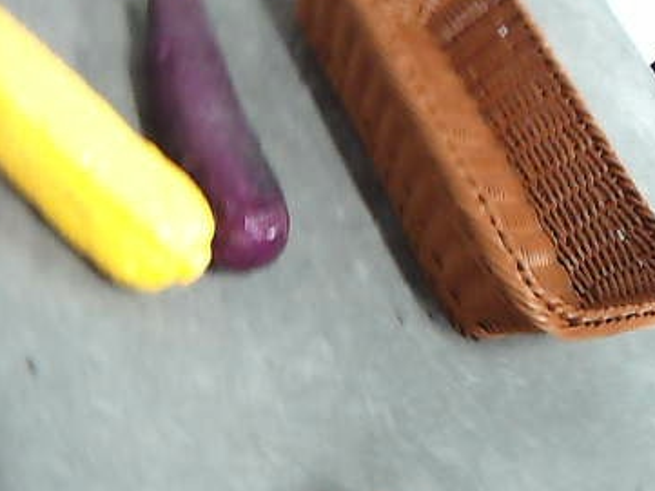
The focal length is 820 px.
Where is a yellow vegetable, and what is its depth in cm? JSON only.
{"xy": [124, 205], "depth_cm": 27.7}
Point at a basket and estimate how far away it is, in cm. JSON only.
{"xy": [530, 229], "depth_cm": 51.7}
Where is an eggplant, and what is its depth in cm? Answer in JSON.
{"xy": [200, 125], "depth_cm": 32.7}
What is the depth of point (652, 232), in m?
0.493
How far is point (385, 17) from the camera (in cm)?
54.5
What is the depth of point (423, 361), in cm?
39.1
